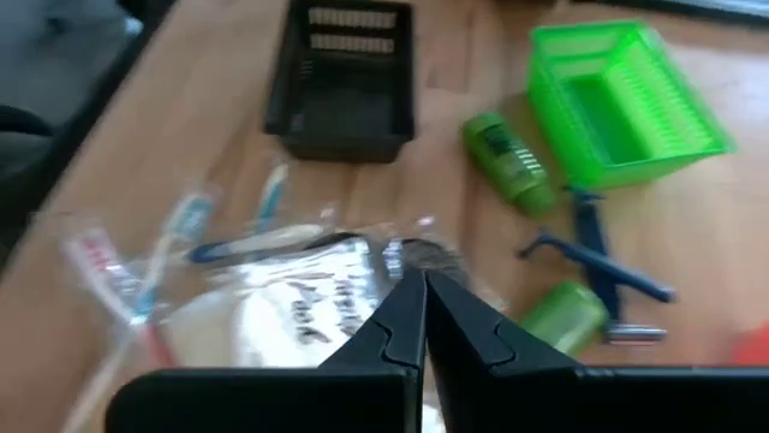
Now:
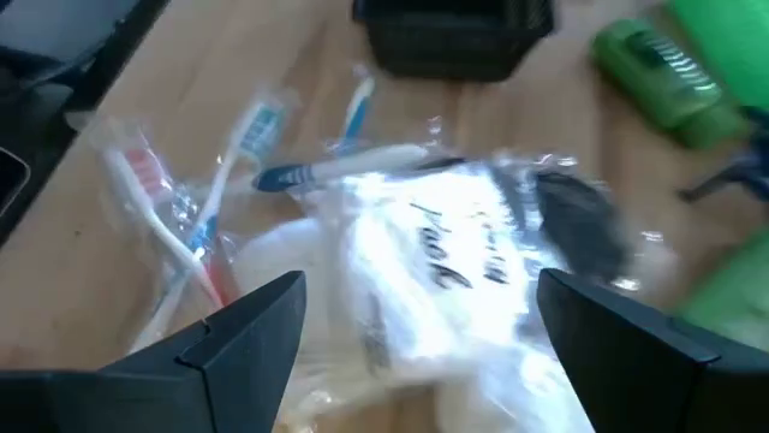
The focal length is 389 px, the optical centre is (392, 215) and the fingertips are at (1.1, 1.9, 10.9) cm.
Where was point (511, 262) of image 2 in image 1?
[363, 318]
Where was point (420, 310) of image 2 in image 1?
[285, 361]
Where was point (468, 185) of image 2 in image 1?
[340, 261]
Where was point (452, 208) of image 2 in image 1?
[324, 283]
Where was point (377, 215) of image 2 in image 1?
[263, 294]
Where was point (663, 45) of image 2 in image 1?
[509, 137]
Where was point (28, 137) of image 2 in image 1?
out of view
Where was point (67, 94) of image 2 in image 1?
[25, 185]
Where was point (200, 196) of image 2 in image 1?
[144, 268]
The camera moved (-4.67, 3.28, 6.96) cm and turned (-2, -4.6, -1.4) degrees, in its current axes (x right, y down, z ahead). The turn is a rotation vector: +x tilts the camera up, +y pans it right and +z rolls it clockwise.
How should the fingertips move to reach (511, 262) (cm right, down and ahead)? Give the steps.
Match in image 1: (363, 318)
Lens distortion: small
Corrected for the turn = (363, 318) rotated by (2, 4.6, 1.4) degrees = (392, 303)
Parallax in x = 392 - 511 = -119 px
Pixels from centre = 392 - 392 = 0 px
Depth = (focal length * move right - pixels from centre * move ahead) / parallax = (389 * (-4.67) - 0 * 6.96) / (-119) = (-1816.63 - 0) / (-119) = -1816.63 / (-119) = 15.3 cm
Right of the camera = (x - centre x) * depth / focal length = (511 - 392) * 15.3 / 389 = 4.7 cm
Down from the camera = (y - centre y) * depth / focal length = (262 - 215) * 15.3 / 389 = 1.8 cm
Offset = (right, down, depth) - fingertips = (4.7, 1.8, 15.3) - (1.1, 1.9, 10.9) = (3.6, -0.1, 4.4) cm
If I closed now, would that point be between the fingertips? no
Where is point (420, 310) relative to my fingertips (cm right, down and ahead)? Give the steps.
Match in image 1: (285, 361)
Lens distortion: small
Corrected for the turn = (285, 361) rotated by (2, 4.6, 1.4) degrees = (316, 341)
Parallax in x = 316 - 420 = -104 px
Pixels from centre = 316 - 392 = -76 px
Depth = (focal length * move right - pixels from centre * move ahead) / parallax = (389 * (-4.67) - (-76) * 6.96) / (-104) = (-1816.63 - (-528.96)) / (-104) = -1287.67 / (-104) = 12.4 cm
Right of the camera = (x - centre x) * depth / focal length = (420 - 392) * 12.4 / 389 = 0.9 cm
Down from the camera = (y - centre y) * depth / focal length = (310 - 215) * 12.4 / 389 = 3.0 cm
Offset = (right, down, depth) - fingertips = (0.9, 3.0, 12.4) - (1.1, 1.9, 10.9) = (-0.2, 1.1, 1.5) cm
If I closed now, would that point be between the fingertips? maybe
